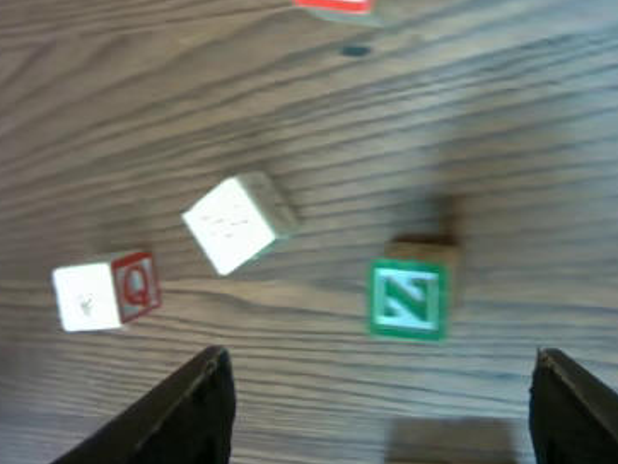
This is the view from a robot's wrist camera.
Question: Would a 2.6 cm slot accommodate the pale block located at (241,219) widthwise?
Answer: Nope

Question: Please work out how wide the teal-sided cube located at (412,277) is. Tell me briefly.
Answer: Close to 3.0 cm.

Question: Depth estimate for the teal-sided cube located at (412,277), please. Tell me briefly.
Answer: The depth is 20.4 cm.

